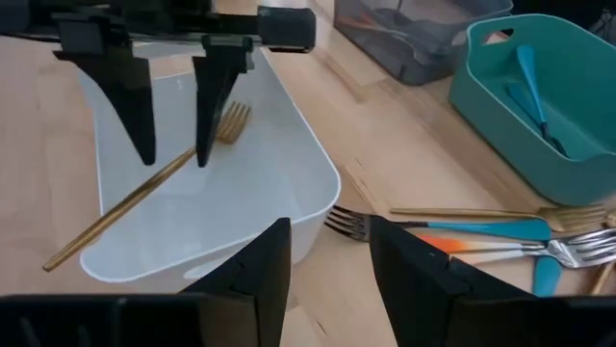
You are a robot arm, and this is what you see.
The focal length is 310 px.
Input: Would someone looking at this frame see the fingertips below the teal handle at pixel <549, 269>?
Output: no
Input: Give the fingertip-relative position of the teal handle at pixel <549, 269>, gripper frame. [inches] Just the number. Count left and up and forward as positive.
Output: [-7, -4, 4]
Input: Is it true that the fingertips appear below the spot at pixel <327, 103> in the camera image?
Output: yes
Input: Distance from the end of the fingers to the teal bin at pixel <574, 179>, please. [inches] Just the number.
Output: 10
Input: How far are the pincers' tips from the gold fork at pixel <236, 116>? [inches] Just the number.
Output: 9
